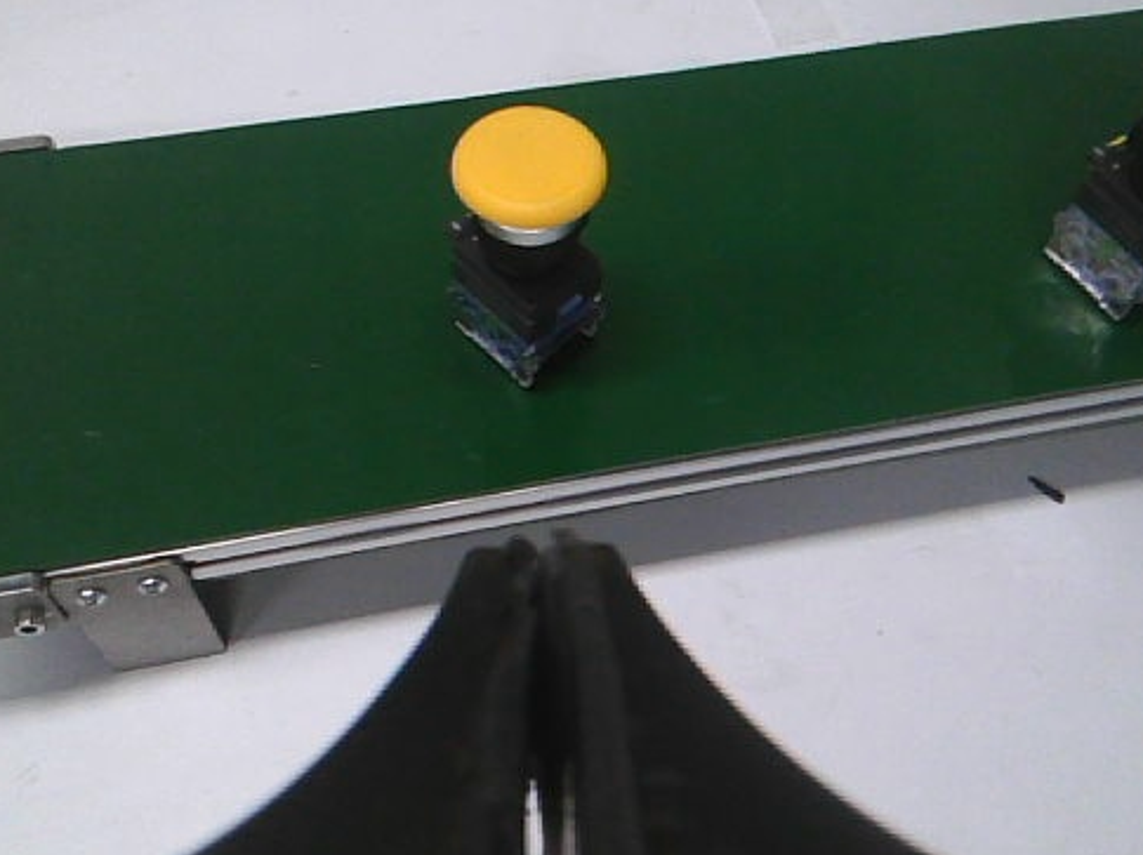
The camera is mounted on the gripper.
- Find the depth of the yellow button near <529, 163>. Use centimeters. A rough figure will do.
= 28
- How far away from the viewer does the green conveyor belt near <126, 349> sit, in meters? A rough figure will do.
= 0.34
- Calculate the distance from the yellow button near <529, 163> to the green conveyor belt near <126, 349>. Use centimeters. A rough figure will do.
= 14
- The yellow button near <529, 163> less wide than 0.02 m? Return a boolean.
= false
